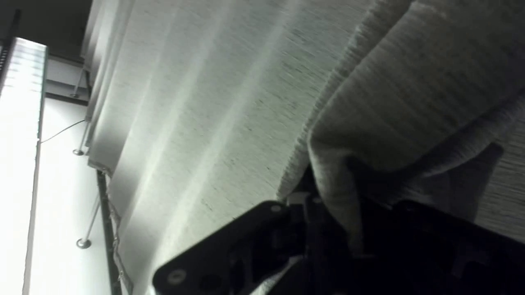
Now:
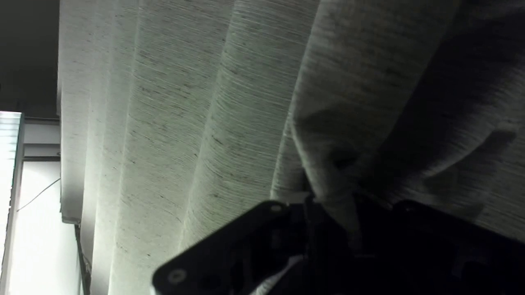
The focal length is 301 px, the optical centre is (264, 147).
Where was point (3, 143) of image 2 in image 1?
[26, 73]
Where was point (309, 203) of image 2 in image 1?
on the gripper
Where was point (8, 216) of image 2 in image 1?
[36, 148]
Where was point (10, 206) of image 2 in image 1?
[38, 139]
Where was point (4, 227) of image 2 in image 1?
[34, 159]
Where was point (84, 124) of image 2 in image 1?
[140, 75]
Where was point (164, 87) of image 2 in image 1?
[310, 64]
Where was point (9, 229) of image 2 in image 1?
[38, 162]
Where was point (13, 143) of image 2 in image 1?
[37, 75]
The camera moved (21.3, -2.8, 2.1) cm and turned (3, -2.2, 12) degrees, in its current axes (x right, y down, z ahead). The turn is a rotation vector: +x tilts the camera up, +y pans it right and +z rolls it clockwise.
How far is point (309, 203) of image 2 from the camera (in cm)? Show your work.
Match in image 1: it moves with the camera, so can't triangulate
Depth by eye ≈ 12.6 cm
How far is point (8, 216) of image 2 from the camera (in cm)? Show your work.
Match in image 1: (36, 148)
Lens distortion: small
Without the rotation = (36, 148) rotated by (-3, 2.2, -12) degrees = (59, 209)
Parallax in x = 59 − 8 = 51 px
Pixels from centre = 59 − 264 = -205 px
Depth = (focal length × move right − pixels from centre × move ahead) ÷ parallax = (301 × 21.3 − (-205) × 2.1) ÷ 51 = (6411.3 − (-430.5)) ÷ 51 = 6841.8 ÷ 51 = 134.2 cm
